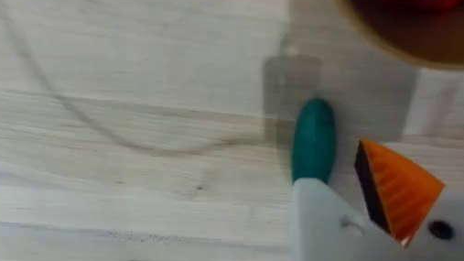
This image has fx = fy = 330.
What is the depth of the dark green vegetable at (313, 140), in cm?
23.0
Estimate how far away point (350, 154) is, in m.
0.26
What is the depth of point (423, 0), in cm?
19.6
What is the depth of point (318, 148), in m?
0.23
